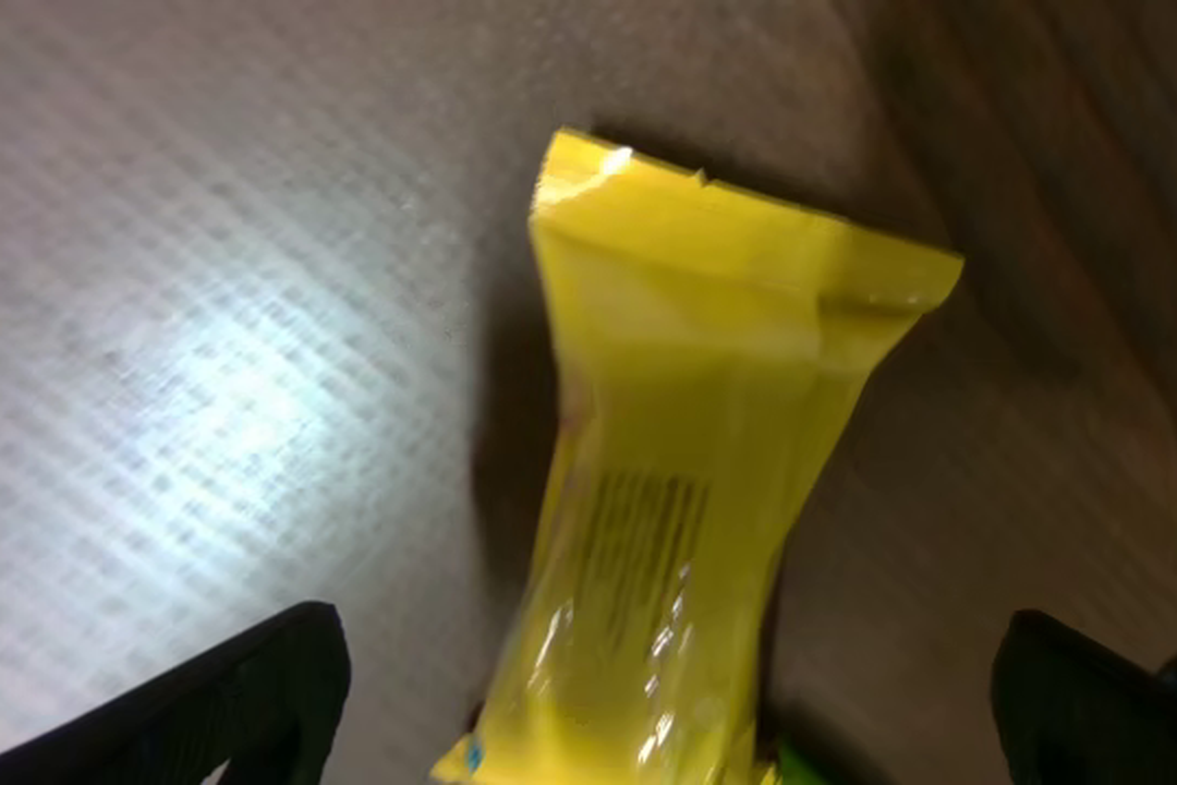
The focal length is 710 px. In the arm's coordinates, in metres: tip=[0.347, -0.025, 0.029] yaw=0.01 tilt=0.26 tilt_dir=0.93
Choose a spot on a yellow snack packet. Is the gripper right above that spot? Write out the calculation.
Yellow snack packet: pixel (735, 304)
Spot straight below the gripper: (647, 599)
Error right in the image ≈ 0.014 m
Error up in the image ≈ 0.043 m
Image right, in the arm's axes = (cos(yaw), sin(yaw)) = (cos(0.01), sin(0.01)) = (1.000, 0.010)
Image up, in the arm's axes = (-sin(yaw), cos(yaw)) = (-0.010, 1.000)
Move = error right × image right + error up × image up = 0.014 × (1.000, 0.010) + 0.043 × (-0.010, 1.000) = (0.014, 0.043) m
New position = tip + move = (0.347, -0.025) + (0.014, 0.043) = (0.361, 0.018) m
Length of the move = √(0.014² + 0.043²) = 0.045 m
Lined up (within 0.02 m)? 0.045 ≥ 0.02, so no
